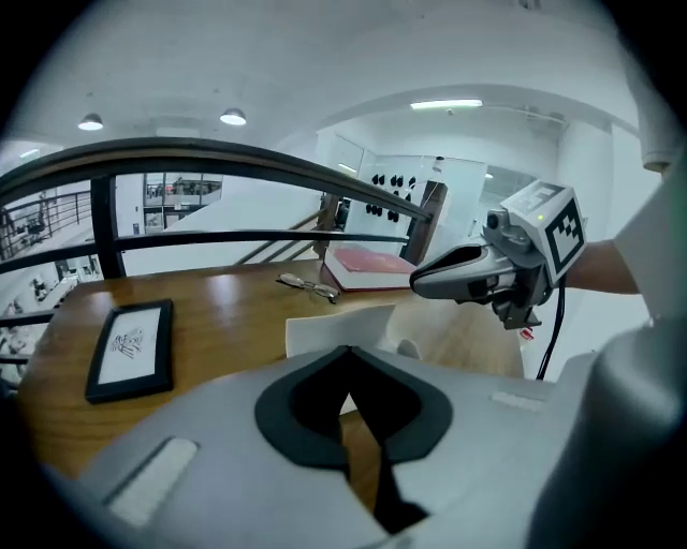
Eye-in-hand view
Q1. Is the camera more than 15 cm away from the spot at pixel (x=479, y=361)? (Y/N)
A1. Y

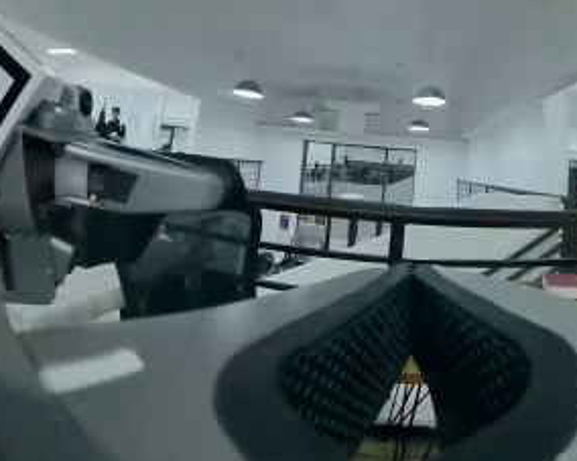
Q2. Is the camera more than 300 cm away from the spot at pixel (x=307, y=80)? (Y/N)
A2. Y

